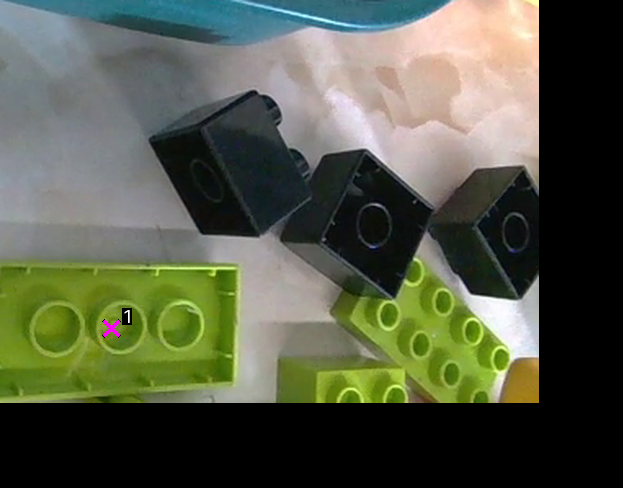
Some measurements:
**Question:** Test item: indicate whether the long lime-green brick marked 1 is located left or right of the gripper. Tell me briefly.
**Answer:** Confirmed: left.

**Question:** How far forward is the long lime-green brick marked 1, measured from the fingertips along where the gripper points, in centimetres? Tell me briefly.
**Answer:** Roughly 5.4 cm.

